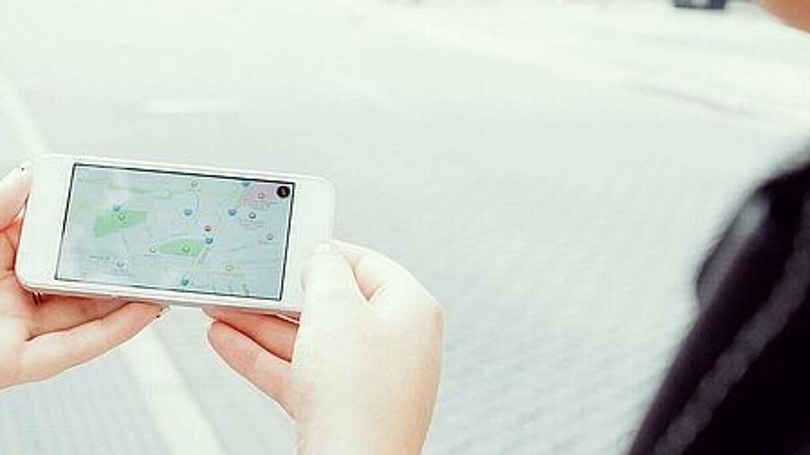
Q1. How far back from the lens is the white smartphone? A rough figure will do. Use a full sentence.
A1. The white smartphone lies at roughly 0.70 m from the camera.

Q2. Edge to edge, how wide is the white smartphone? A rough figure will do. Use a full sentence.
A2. The width of the white smartphone is 0.06 m.

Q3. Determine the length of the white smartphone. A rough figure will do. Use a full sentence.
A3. The real-world length of the white smartphone comes to approximately 0.13 m.

